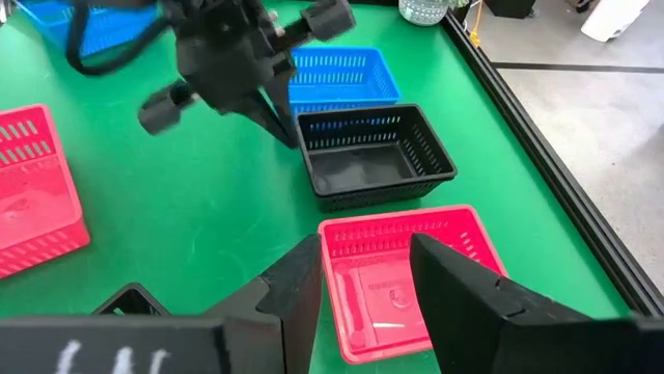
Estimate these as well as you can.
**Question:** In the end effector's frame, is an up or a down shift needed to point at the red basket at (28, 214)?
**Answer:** down

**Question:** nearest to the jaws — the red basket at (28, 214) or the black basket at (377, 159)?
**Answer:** the black basket

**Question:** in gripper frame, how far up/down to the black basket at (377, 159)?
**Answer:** 5.3 cm down

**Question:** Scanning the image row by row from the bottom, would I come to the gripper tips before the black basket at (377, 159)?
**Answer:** yes

